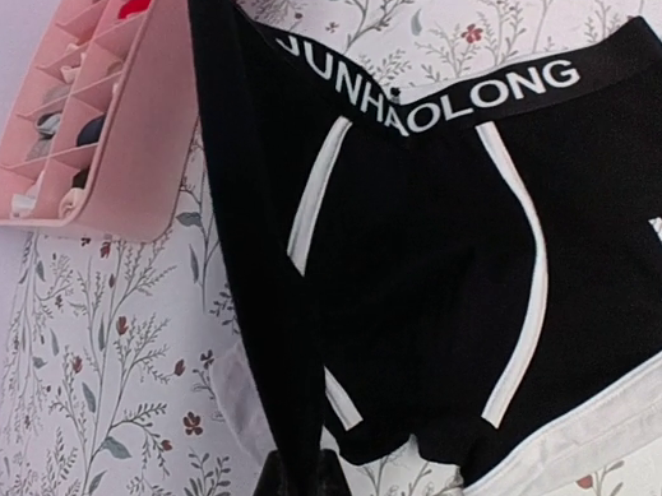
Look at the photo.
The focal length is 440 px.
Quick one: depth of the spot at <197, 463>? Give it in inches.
9.8in
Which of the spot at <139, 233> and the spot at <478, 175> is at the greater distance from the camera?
The spot at <139, 233>
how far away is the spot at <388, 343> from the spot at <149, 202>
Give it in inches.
7.4in
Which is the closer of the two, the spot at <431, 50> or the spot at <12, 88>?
The spot at <431, 50>
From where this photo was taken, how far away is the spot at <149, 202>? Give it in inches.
11.1in
